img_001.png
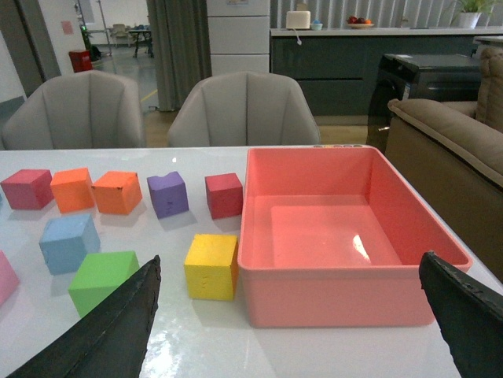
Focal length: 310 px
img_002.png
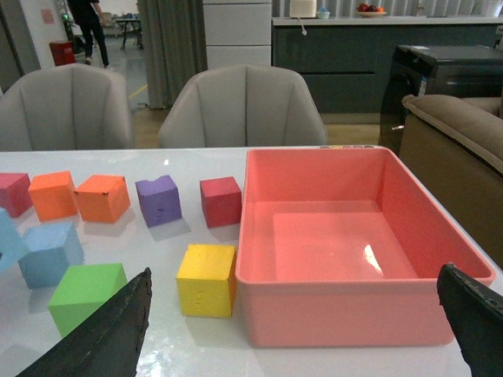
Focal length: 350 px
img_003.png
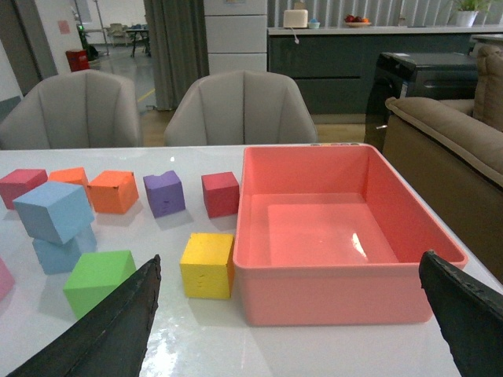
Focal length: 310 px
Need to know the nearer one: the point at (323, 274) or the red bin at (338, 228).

Should be the point at (323, 274).

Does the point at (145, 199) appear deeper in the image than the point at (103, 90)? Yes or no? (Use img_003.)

no

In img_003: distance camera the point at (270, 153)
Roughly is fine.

Around 60 centimetres.

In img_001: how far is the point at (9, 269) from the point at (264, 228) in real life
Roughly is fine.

The distance is about 37 centimetres.

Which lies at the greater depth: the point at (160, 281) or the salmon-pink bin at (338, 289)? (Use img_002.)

The point at (160, 281) is further.

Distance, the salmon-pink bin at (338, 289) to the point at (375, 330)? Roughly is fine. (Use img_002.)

Somewhere around 8 centimetres.

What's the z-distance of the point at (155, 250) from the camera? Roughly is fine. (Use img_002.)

That's 53 centimetres.

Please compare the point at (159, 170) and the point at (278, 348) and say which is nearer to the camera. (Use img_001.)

The point at (278, 348) is nearer.

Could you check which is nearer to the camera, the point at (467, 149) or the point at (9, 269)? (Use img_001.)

Looks like the point at (9, 269).

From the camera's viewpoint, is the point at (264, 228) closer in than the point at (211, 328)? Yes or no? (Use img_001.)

no

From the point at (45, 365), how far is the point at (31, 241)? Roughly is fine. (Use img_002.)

Close to 45 centimetres.

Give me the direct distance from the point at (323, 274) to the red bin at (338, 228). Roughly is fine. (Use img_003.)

Just about 23 centimetres.

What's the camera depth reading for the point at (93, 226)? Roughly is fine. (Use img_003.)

Maybe 56 centimetres.

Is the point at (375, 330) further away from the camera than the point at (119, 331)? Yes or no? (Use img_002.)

yes

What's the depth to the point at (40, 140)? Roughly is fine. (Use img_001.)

Somewhere near 103 centimetres.

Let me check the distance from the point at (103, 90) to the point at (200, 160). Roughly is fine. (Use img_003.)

Roughly 51 centimetres in a straight line.

